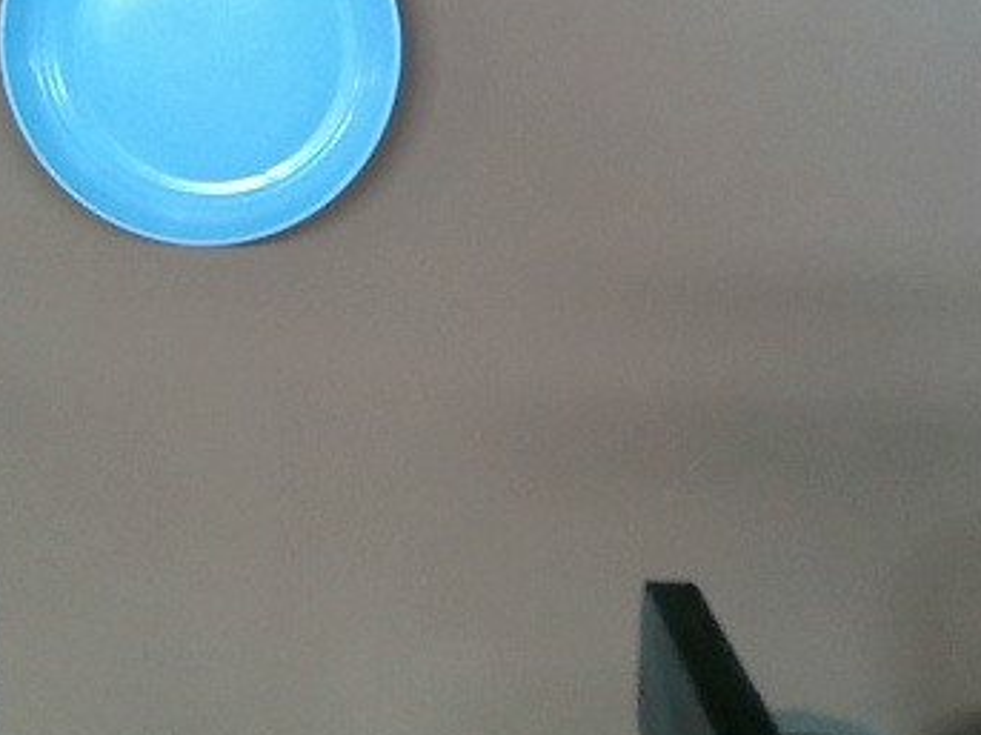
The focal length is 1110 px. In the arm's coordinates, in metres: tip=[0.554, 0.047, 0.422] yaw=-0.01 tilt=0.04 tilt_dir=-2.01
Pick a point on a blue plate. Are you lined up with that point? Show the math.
Blue plate: pixel (201, 41)
Going straight down, the gripper lands at: (382, 200)
Offset right in the picture ~ -0.091 m
Offset up in the picture ~ 0.083 m
Picture right, in the arm's axes = (cos(yaw), sin(yaw)) = (cos(-0.01), sin(-0.01)) = (1.000, -0.010)
Picture up, in the arm's axes = (-sin(yaw), cos(yaw)) = (0.010, 1.000)
Move = offset right * picture right + offset up * picture up = -0.091 * (1.000, -0.010) + 0.083 * (0.010, 1.000) = (-0.090, 0.084) m
New position = tip + move = (0.554, 0.047) + (-0.090, 0.084) = (0.464, 0.131) m
Length of the move = sqrt((-0.090)**2 + 0.084**2) = 0.123 m
Lined up (within 0.02 m)? 0.123 >= 0.02, so no
